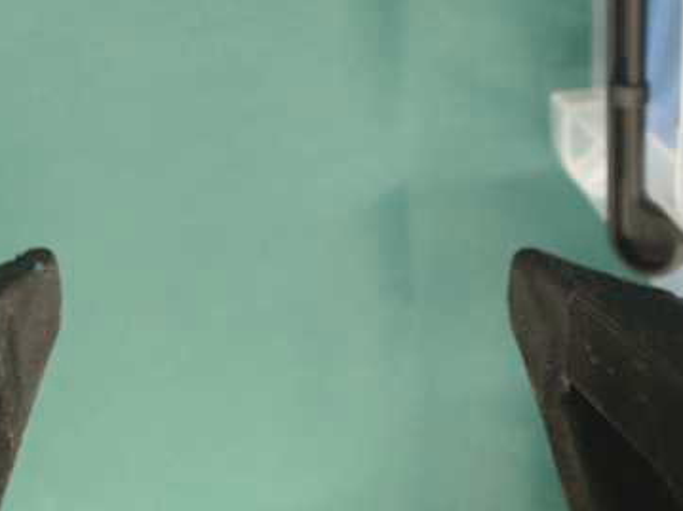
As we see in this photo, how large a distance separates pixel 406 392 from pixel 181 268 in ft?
0.309

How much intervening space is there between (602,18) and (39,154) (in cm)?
18.5

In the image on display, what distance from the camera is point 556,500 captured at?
465 millimetres

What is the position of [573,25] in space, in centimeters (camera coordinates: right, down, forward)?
(7.4, -7.4, 39.0)

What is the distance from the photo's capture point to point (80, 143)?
38.4cm

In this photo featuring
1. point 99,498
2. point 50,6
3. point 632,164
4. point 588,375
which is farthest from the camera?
point 99,498

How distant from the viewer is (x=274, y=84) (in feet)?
1.261

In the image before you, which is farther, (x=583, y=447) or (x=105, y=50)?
(x=105, y=50)

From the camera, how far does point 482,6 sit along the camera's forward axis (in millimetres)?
383

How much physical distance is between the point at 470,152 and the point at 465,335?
0.068m

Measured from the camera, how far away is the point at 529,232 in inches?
16.47

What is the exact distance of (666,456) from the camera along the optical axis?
0.114 meters

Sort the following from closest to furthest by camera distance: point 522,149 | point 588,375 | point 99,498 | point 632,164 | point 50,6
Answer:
point 588,375 < point 632,164 < point 50,6 < point 522,149 < point 99,498

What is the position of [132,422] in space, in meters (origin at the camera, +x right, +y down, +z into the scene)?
(-0.074, 0.059, 0.428)

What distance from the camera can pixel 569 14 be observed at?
0.389 metres

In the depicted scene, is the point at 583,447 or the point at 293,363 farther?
the point at 293,363

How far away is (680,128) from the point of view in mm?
247

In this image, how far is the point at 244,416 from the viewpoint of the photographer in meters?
0.433

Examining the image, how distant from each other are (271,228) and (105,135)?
6.3cm

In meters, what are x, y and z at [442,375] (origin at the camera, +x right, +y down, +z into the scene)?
(0.036, 0.043, 0.437)

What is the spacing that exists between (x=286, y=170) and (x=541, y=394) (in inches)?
9.95

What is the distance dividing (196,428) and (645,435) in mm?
327

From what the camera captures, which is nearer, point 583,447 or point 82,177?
point 583,447
